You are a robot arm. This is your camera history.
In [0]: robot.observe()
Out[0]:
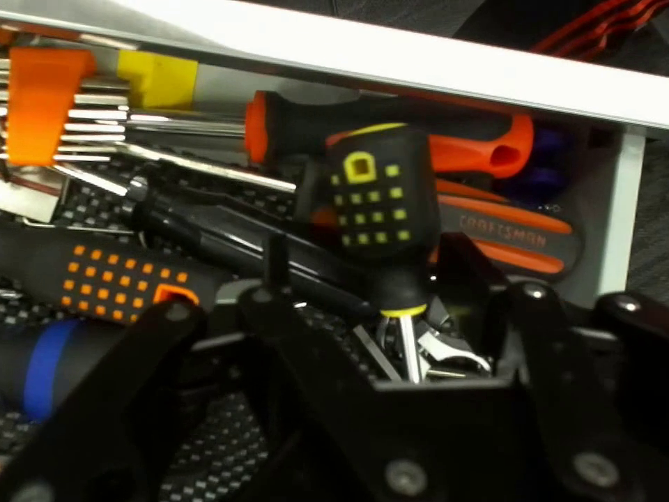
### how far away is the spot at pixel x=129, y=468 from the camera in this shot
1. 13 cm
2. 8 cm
2.

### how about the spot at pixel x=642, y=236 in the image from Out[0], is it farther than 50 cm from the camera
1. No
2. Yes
2.

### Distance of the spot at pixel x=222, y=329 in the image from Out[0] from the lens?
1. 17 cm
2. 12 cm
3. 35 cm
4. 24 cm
2.

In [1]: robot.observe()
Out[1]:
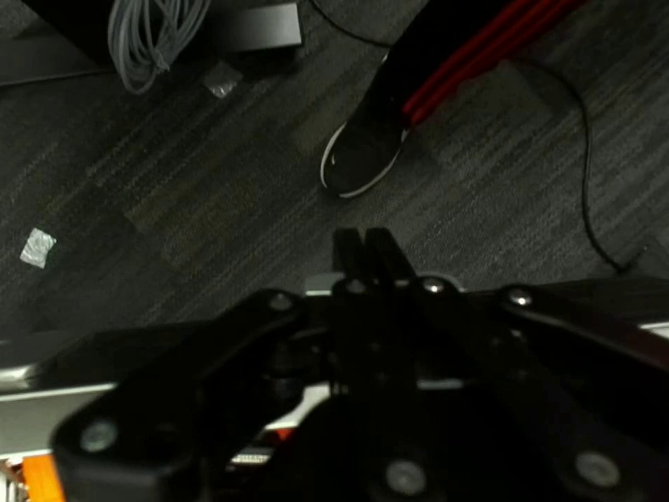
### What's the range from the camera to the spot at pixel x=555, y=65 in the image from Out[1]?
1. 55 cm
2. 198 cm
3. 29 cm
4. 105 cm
4.

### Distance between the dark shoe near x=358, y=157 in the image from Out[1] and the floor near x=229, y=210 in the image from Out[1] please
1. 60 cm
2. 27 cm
2.

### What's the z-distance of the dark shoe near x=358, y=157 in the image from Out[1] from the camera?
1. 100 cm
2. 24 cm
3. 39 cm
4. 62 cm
1.

